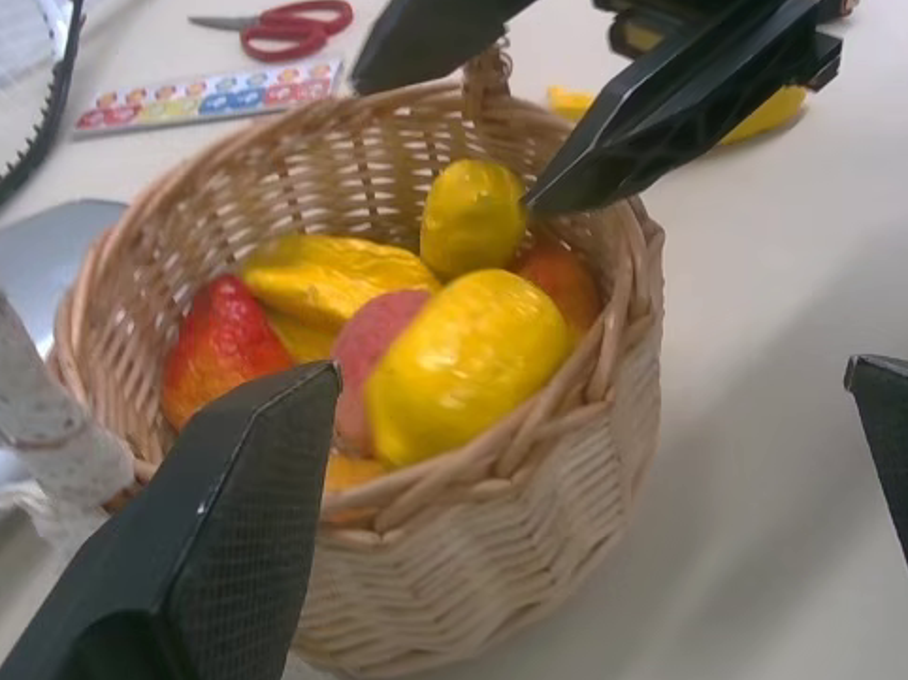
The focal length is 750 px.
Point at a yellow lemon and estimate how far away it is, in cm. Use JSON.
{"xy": [486, 340], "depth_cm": 21.9}
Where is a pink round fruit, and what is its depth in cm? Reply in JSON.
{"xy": [366, 336], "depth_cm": 24.7}
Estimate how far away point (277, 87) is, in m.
0.53
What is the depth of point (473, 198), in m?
0.26
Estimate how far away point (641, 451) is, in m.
0.23
